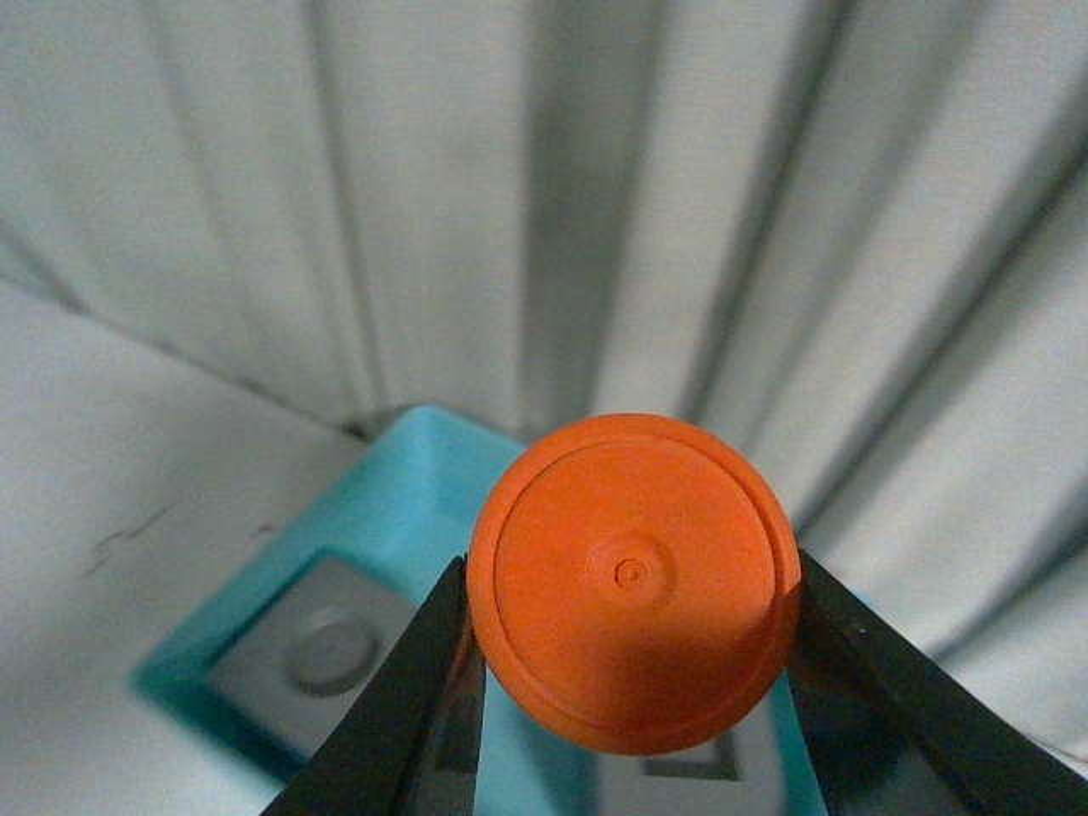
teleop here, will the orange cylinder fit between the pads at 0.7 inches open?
Nope
